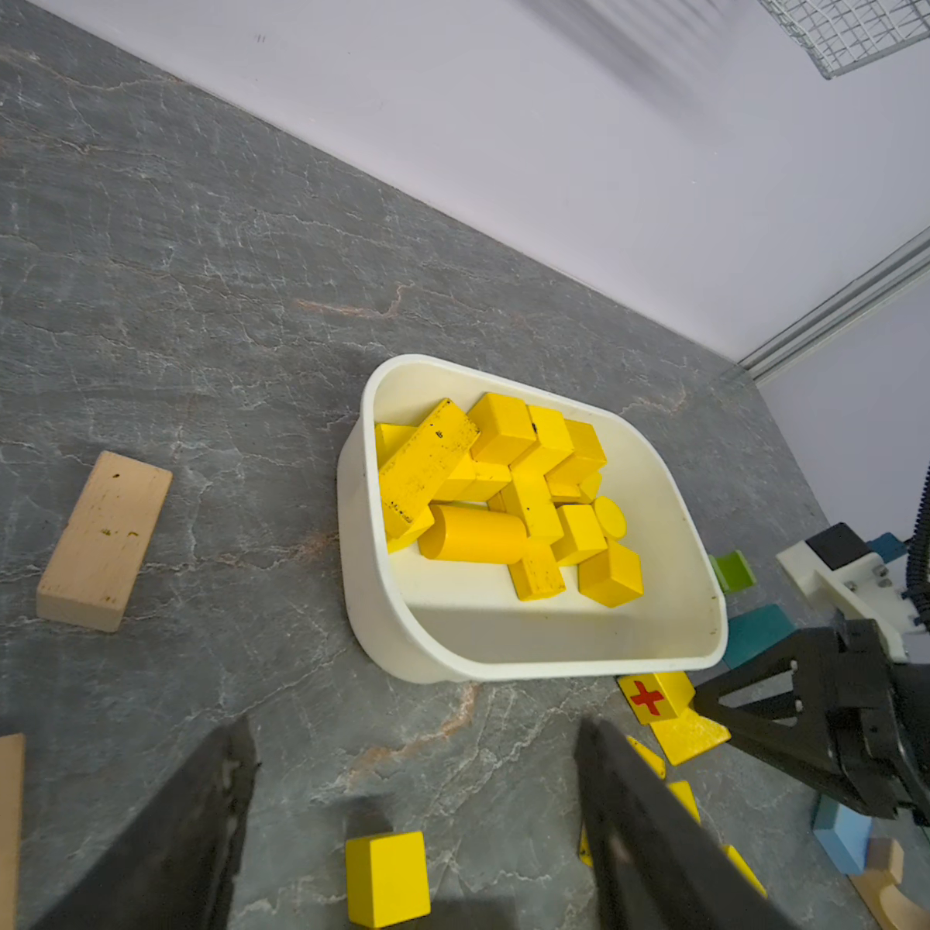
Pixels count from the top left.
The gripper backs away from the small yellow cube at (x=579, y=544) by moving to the left.
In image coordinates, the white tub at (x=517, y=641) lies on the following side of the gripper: right.
